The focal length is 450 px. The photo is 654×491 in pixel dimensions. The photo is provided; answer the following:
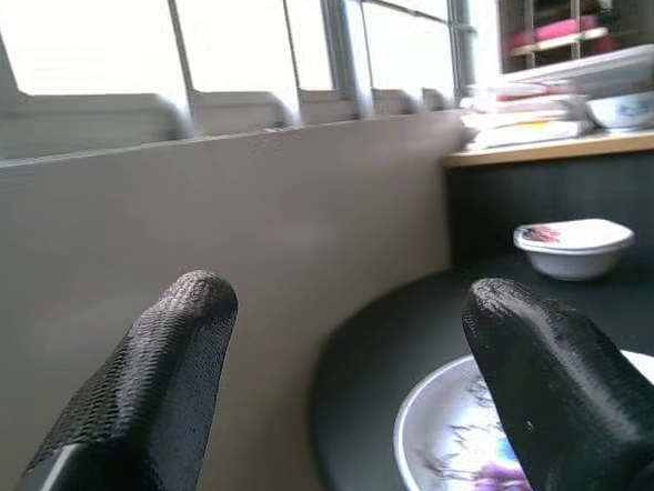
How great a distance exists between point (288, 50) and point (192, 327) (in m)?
0.59

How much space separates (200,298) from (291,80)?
0.57 meters

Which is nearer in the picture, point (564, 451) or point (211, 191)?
point (564, 451)

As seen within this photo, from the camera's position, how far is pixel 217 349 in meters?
0.09

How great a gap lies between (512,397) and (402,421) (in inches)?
9.87

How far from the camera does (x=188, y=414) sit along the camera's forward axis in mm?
70

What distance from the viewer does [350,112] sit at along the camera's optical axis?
0.77 meters

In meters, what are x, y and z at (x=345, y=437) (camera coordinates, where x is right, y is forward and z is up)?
(0.015, 0.349, -0.148)

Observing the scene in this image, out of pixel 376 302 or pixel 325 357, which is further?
pixel 376 302

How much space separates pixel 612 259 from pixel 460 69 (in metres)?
0.72

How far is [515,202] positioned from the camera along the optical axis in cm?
81.0

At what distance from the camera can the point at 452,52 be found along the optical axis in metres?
1.09

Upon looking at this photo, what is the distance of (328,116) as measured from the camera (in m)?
0.72

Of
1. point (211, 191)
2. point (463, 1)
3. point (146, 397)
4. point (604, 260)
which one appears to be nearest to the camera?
point (146, 397)

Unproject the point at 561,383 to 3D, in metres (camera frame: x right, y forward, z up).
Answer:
(0.034, 0.066, -0.020)

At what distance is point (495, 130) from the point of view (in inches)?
34.19

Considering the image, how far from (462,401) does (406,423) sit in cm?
5.8

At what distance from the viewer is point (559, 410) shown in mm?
67

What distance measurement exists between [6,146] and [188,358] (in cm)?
38.7

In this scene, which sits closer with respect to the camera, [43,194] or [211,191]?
[43,194]

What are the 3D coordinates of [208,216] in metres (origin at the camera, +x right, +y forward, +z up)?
(-0.110, 0.420, 0.027)

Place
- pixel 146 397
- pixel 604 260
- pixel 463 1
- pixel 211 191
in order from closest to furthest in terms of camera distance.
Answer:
pixel 146 397, pixel 211 191, pixel 604 260, pixel 463 1

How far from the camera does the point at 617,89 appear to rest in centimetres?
86.3
